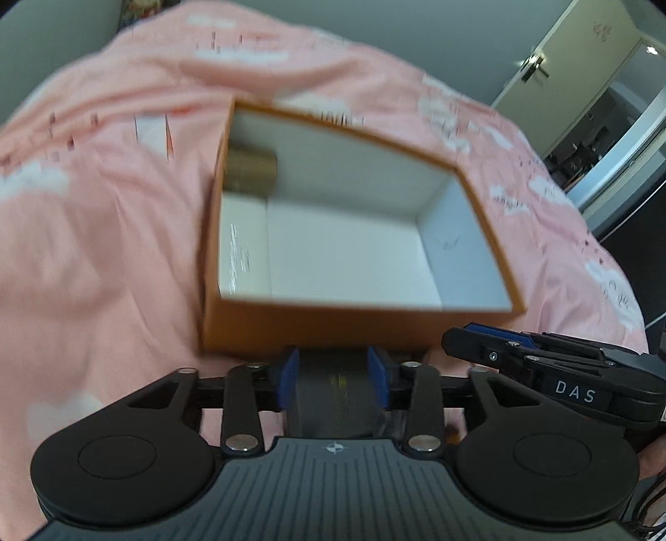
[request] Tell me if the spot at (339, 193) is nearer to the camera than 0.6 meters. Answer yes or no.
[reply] yes
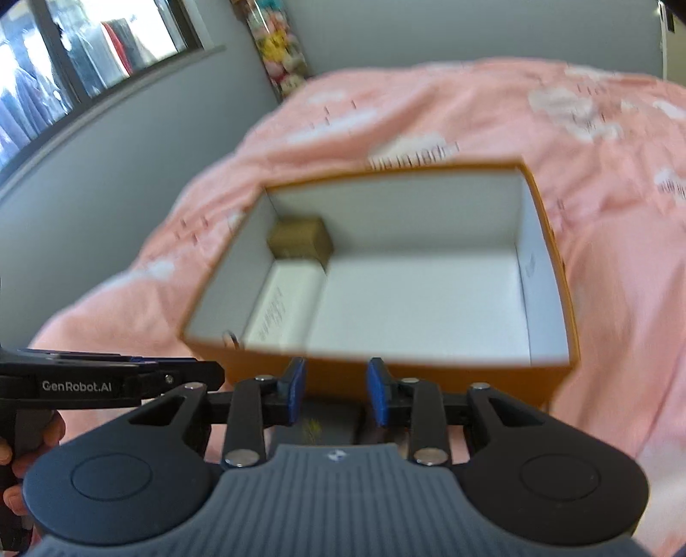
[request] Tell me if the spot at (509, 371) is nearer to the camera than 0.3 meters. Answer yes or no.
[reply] yes
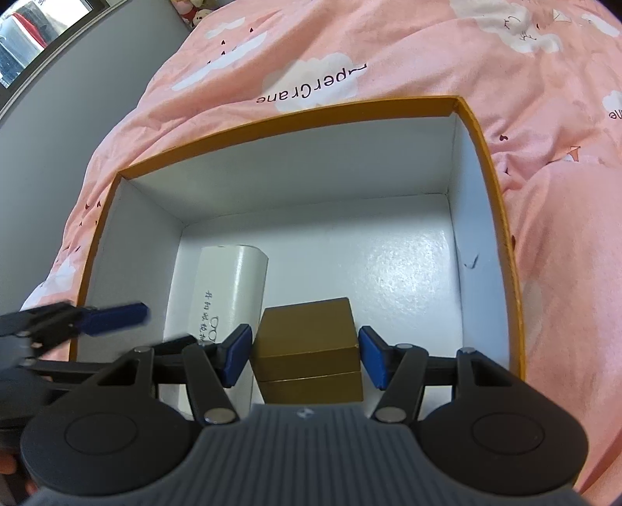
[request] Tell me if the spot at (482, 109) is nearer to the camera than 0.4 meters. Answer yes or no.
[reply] yes
